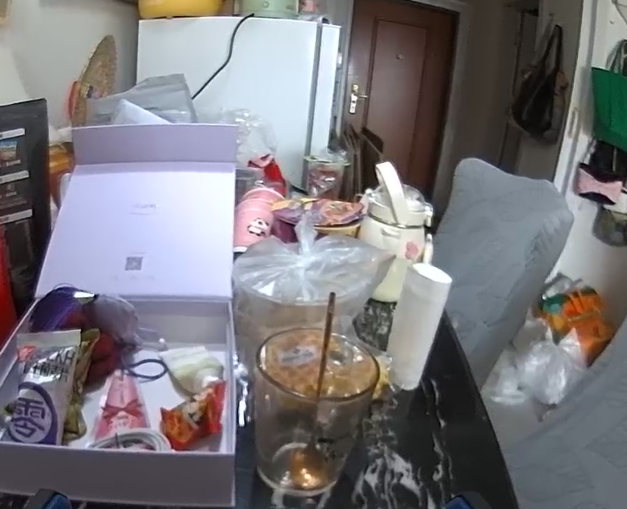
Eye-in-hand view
Prompt: So how far away from us is the spoon near x=313, y=417 in this picture?
Response: approx. 0.274 m

Prompt: So how far away from us is the open lilac box near x=92, y=483 in this picture?
Response: approx. 0.266 m

Prompt: So how far away from us is pixel x=220, y=56 in this picture?
Response: approx. 1.050 m

Prompt: So how far away from us is pixel x=305, y=0 in this picture?
Response: approx. 1.173 m

Prompt: So how far away from us is pixel x=431, y=478 in this picture?
Response: approx. 0.350 m

Prompt: So how far away from us is pixel x=435, y=71 in this picture?
Response: approx. 3.704 m

